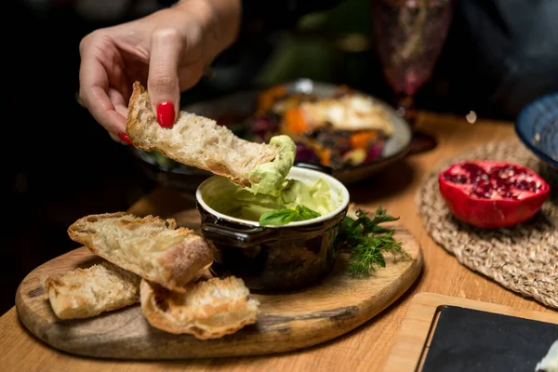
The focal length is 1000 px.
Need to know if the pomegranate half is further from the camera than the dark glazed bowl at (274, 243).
yes

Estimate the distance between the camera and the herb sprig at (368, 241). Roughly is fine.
82 centimeters

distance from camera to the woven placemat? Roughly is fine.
85 centimeters

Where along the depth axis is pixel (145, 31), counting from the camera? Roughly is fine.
87 centimeters

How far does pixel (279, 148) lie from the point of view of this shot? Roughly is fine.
78 centimeters

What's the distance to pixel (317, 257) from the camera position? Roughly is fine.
76 centimeters

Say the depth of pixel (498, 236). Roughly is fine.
86 centimeters

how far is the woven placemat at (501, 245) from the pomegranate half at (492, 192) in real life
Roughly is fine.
5 centimeters

